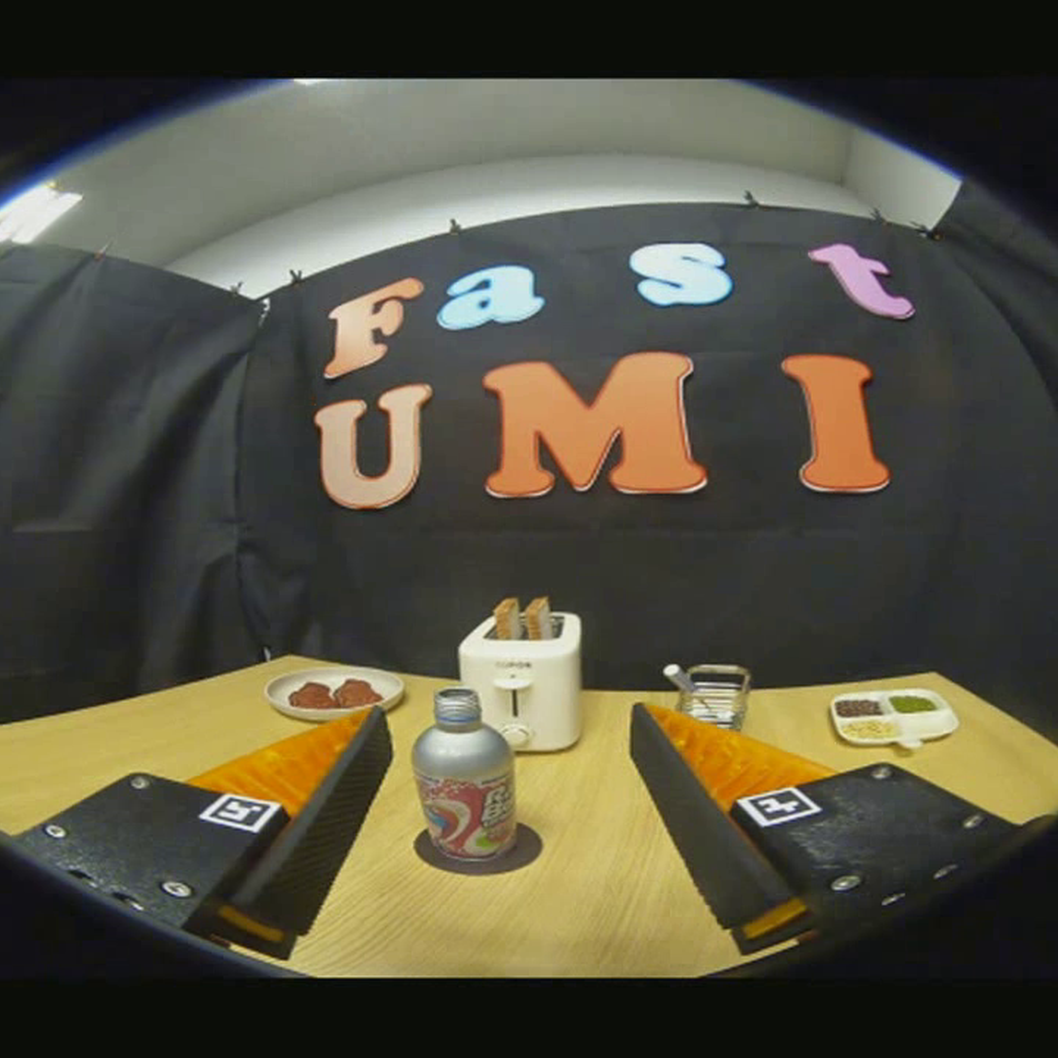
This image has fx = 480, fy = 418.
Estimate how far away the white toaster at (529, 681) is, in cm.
49.2
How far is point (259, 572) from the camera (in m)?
1.014
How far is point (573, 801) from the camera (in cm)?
39.0
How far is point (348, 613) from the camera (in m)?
0.968
